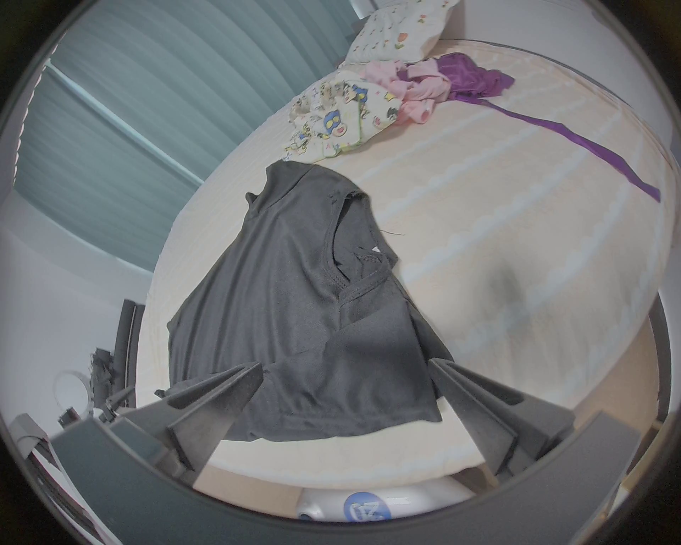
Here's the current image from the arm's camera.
Input: When you look at this photo, can you tell me which of the two, the point at [409, 227] or the point at [504, 240], is positioned farther away from the camera that took it?
Output: point at [409, 227]
Input: When you look at this photo, can you tell me which of the two, the point at [392, 426] or the point at [300, 388], is positioned farther away from the camera that took it?
Output: point at [300, 388]
Input: distance from the point at [300, 388] to the point at [409, 227]? In m, please.
Output: 0.190
Input: Can you tell how far the point at [474, 277] is from the camera? In m, please.
Output: 0.133
Input: camera to the point at [382, 359] distance pls
In m, please.
Output: 0.133
Input: Guess how far the point at [333, 357] is from the lens. In m, please.
Output: 0.149
